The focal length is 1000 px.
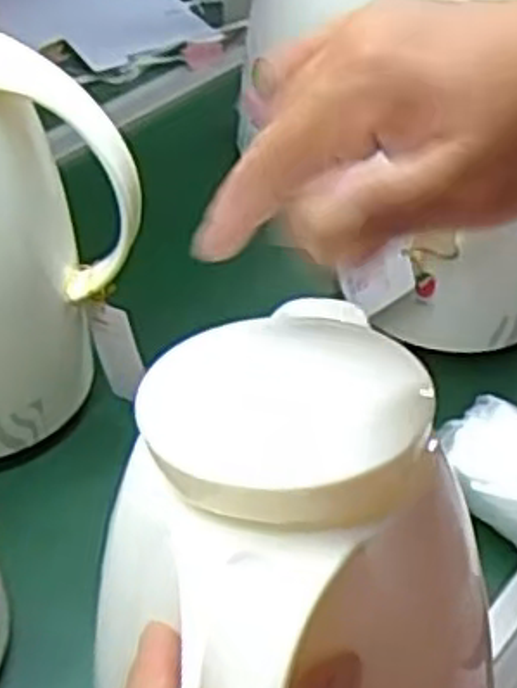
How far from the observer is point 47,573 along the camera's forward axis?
0.570 meters

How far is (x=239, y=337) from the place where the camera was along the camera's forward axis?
0.333m

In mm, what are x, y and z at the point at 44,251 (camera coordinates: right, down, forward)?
(-125, -53, 599)

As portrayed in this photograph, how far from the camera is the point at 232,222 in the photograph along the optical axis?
12.27 inches

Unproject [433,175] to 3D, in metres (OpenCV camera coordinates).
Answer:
(0.047, -0.044, 0.272)

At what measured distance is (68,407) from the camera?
0.625 meters

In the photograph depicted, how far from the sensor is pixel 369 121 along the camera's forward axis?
28.1cm

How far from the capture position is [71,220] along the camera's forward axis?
605mm

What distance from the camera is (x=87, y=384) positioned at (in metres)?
0.635

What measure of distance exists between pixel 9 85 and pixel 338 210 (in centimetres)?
29.0

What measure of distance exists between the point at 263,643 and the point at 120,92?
0.790m

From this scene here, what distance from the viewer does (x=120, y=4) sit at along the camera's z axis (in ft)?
3.664

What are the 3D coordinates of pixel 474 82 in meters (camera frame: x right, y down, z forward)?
(0.058, -0.070, 0.276)

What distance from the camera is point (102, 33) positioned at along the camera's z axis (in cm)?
108.0
